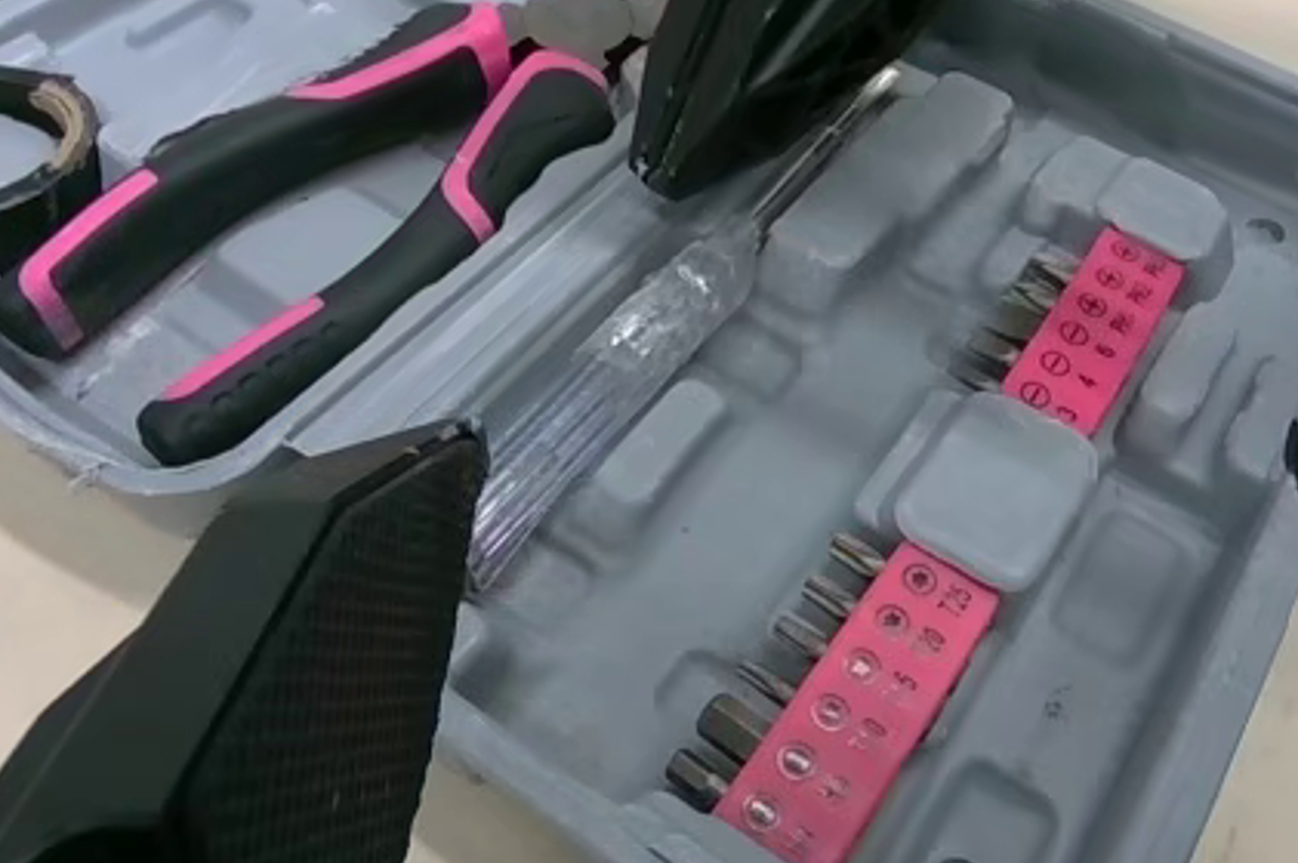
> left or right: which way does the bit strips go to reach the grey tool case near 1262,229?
Right
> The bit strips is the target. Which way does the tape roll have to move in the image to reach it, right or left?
Right
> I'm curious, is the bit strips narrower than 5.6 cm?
Yep
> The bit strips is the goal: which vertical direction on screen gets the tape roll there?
Down
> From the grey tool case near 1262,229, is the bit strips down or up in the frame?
Down
